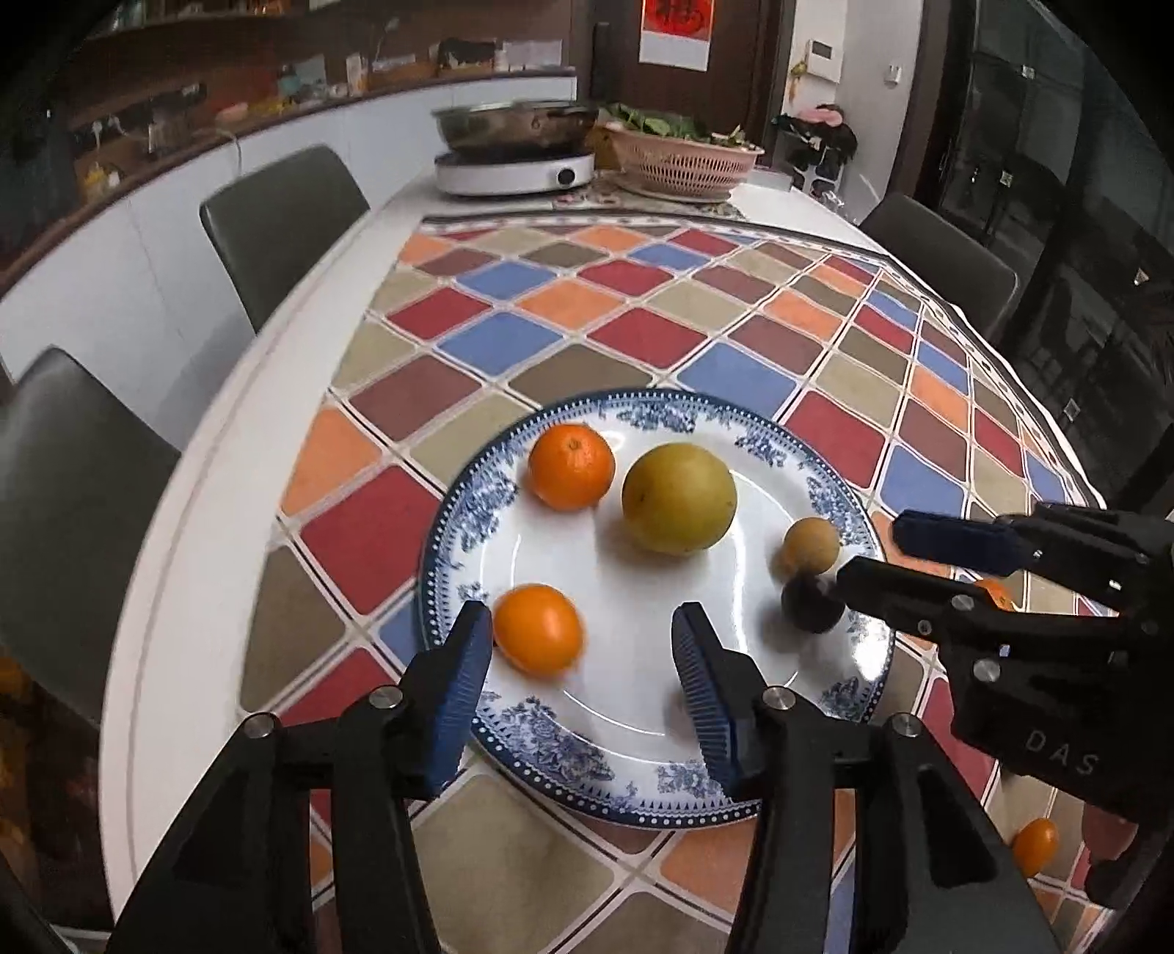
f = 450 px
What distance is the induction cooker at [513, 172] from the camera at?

Roughly 48.5 cm

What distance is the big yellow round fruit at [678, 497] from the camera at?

Roughly 17.3 cm

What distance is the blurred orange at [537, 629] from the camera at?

Roughly 15.5 cm

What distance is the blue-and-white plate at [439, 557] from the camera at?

Roughly 18.5 cm

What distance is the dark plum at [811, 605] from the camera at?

Roughly 16.2 cm

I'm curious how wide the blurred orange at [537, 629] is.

Roughly 3.2 cm

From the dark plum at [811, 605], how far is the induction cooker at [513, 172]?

Roughly 60.8 cm

